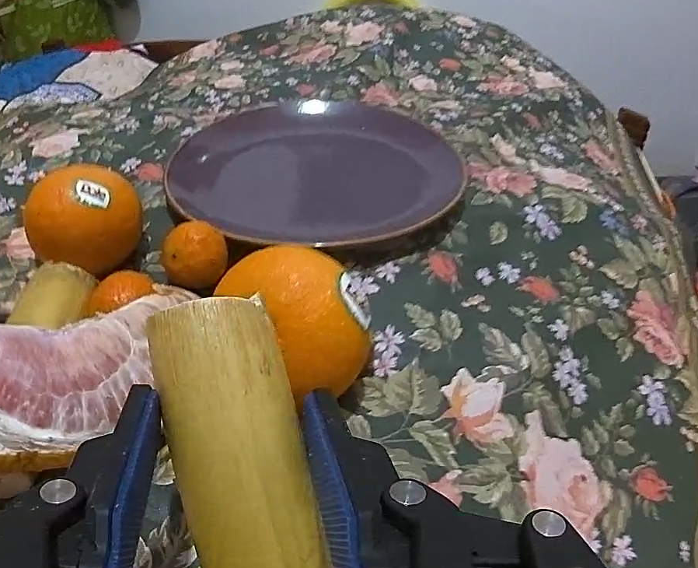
Input: Along the viewing direction, how far away is the surface at (448, 463), in mm?
Output: 172
Input: Looking at this photo, what's the depth of the surface at (485, 170), in mm?
Output: 354
Input: In this picture, how far from the camera is the surface at (66, 397), in mm?
Output: 131
Input: What's the z-distance of the surface at (582, 215) from the camera, in mm?
Output: 313
Input: The surface at (15, 162) and the surface at (373, 16): how much farther off is the second one, in mm?
Output: 323
Input: I want to know how far the surface at (431, 472) is from the camera. [mm]
Output: 167
Input: What is the direct line distance between the surface at (66, 397) and the surface at (431, 472), in mm?
Output: 131
